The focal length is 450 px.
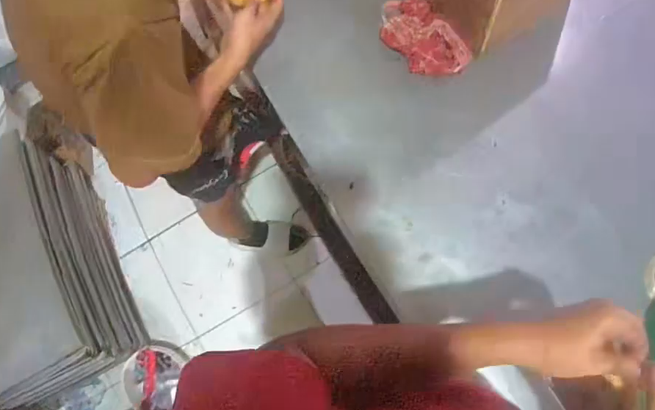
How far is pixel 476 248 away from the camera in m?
0.651

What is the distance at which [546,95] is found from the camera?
711 mm

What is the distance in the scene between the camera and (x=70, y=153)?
4.925 ft

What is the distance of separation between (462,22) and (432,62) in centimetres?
8.7

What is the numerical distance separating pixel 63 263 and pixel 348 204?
0.871 metres

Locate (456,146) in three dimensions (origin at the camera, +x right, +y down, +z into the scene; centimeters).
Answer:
(20.9, -9.4, 70.7)

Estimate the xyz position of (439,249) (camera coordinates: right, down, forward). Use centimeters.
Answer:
(16.5, 6.8, 65.9)

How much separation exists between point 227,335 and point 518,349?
1.223m

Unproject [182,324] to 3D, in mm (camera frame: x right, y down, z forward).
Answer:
(-488, 405, 1429)

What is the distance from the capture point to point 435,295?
0.650m

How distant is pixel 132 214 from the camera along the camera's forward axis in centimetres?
158.7

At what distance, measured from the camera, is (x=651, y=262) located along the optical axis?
0.619 m

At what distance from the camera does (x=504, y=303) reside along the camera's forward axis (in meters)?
0.629

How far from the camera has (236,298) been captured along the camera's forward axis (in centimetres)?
150.0

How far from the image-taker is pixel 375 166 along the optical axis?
28.03 inches
